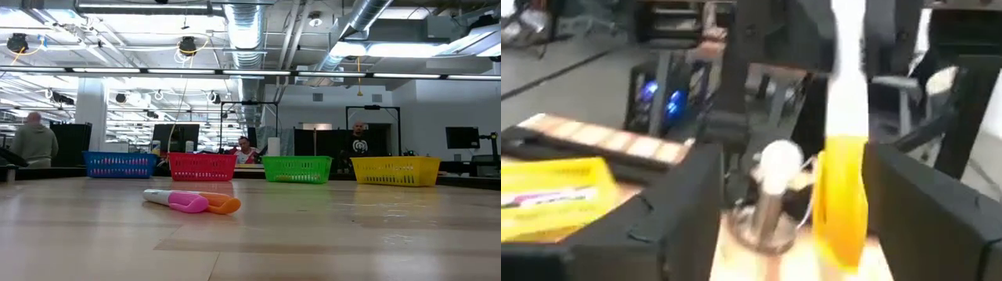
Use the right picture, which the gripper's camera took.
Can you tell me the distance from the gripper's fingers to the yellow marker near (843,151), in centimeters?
1.4 centimeters.
